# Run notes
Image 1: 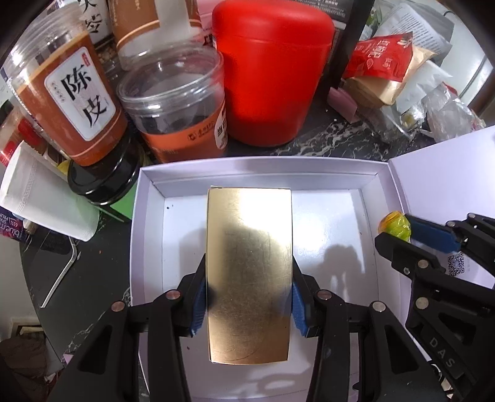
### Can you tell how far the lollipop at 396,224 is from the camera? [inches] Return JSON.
{"estimate_in": 3.9}

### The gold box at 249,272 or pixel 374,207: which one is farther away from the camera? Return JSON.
{"estimate": "pixel 374,207"}

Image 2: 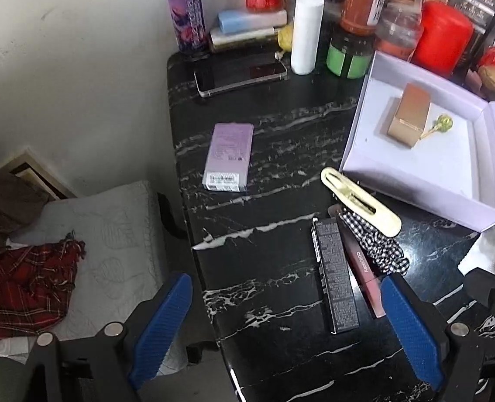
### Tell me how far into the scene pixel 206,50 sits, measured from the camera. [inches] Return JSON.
{"estimate_in": 17.2}

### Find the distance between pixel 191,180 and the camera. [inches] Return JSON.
{"estimate_in": 12.6}

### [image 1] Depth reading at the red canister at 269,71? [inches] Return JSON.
{"estimate_in": 4.4}

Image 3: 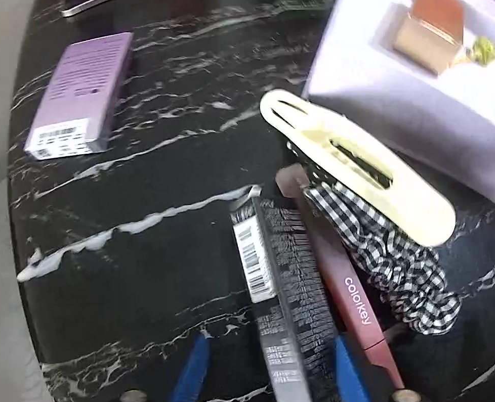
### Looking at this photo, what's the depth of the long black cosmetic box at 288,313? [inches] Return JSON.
{"estimate_in": 4.3}

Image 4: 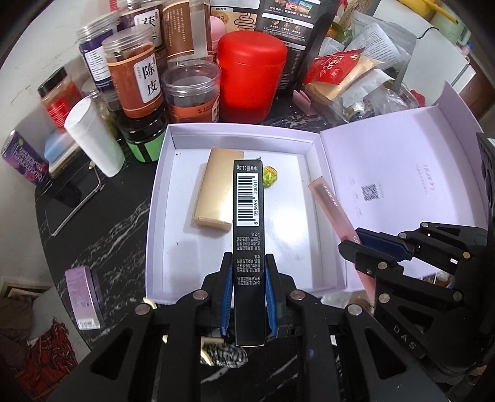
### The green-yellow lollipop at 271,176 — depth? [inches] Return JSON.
{"estimate_in": 9.9}

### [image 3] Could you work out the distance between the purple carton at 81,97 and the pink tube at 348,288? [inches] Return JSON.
{"estimate_in": 6.9}

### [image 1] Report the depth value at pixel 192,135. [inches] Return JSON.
{"estimate_in": 5.1}

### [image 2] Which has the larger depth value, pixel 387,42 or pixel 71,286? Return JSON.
{"estimate": "pixel 71,286"}

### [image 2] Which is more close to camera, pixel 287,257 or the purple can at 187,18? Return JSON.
{"estimate": "pixel 287,257"}

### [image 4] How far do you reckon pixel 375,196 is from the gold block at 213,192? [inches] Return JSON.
{"estimate_in": 7.6}

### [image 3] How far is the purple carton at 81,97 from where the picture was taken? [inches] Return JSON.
{"estimate_in": 6.1}

